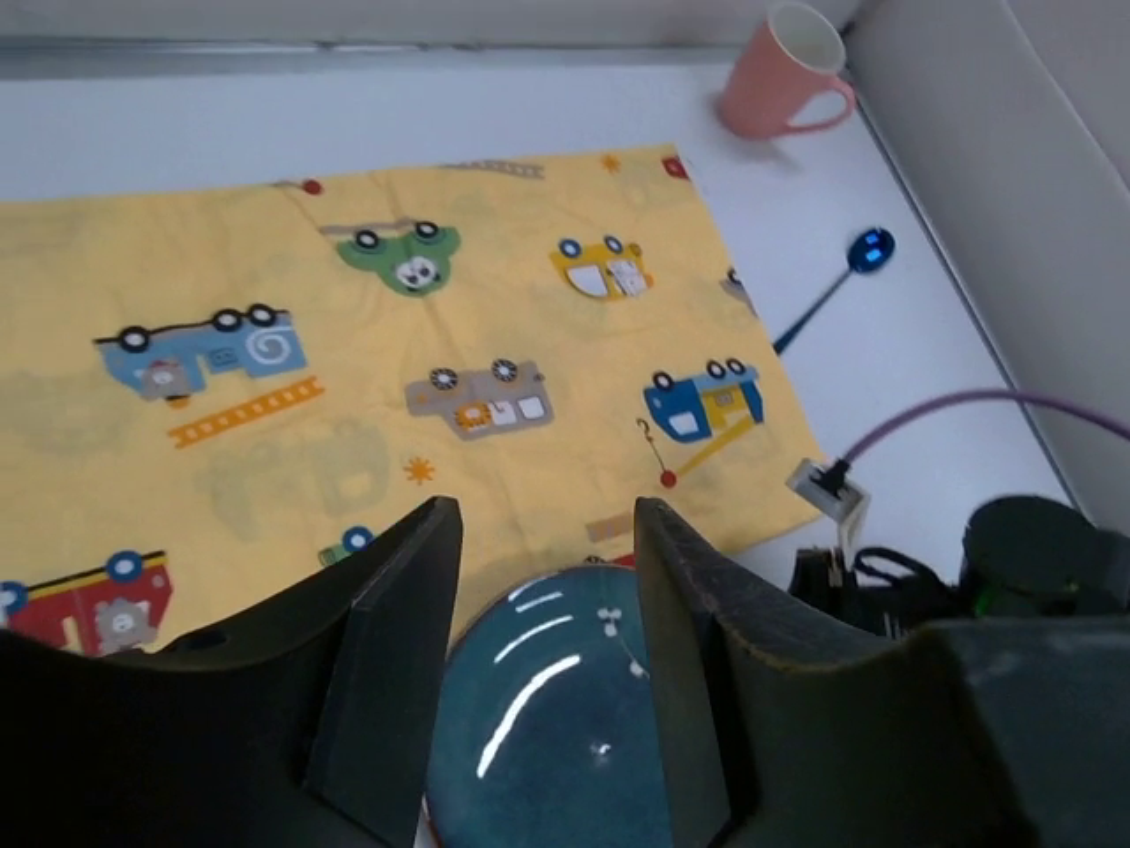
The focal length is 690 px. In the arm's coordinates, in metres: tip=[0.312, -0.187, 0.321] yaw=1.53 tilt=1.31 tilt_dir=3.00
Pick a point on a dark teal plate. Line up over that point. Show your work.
Dark teal plate: pixel (542, 742)
Spot straight below the gripper: (386, 649)
Error right in the image ≈ 0.095 m
Error up in the image ≈ -0.053 m
Image right, in the arm's axes = (cos(yaw), sin(yaw)) = (cos(1.53), sin(1.53)) = (0.041, 0.999)
Image up, in the arm's axes = (-sin(yaw), cos(yaw)) = (-0.999, 0.041)
Move = error right · image right + error up · image up = 0.095 · (0.041, 0.999) + (-0.053) · (-0.999, 0.041) = (0.057, 0.093) m
New position = tip + move = (0.312, -0.187) + (0.057, 0.093) = (0.369, -0.094) m
Distance to move = √(0.057² + 0.093²) = 0.109 m
Lined up before moving (within 0.02 m)? 0.109 ≥ 0.02, so no
